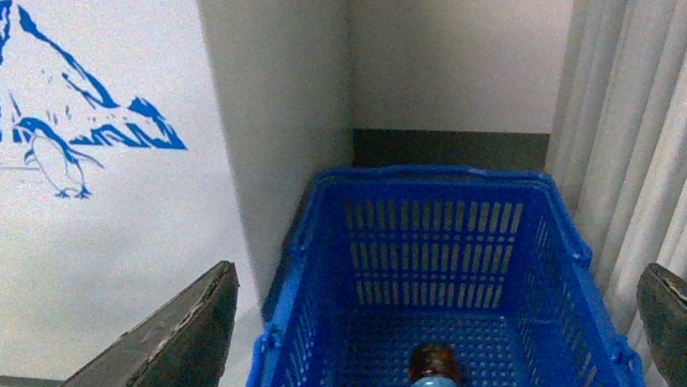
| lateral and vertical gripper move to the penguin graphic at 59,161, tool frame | Left 295 mm / down 133 mm. |
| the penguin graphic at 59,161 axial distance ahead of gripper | 289 mm. |
